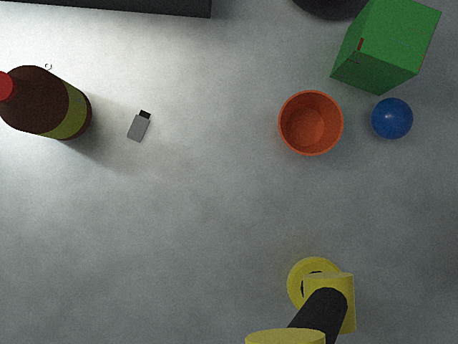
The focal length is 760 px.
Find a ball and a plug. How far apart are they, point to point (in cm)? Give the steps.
Ball: at (391, 118), depth ≈ 98.2 cm
Plug: at (139, 126), depth ≈ 103.0 cm
Offset across the image ≈ 33.4 cm
Depth offset = 103.0 - 98.2 = 4.8 cm
Distance = √(offset across the image² + depth offset²) = √(33.4² + 4.8²) = 33.7 cm
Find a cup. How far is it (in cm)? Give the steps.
Position in the image: (310, 122)
Opposite edges: (310, 89), (310, 155)
Apparent size = 155 - 89 = 66 px
True size ≈ 8.3 cm
Distance = focal length × true size / apparent size = 760 × 8.3 / 66 = 95.6 cm
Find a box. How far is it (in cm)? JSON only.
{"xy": [385, 45], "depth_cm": 82.3}
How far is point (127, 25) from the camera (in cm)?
104.0
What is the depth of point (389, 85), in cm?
93.9
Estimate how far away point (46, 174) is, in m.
1.038
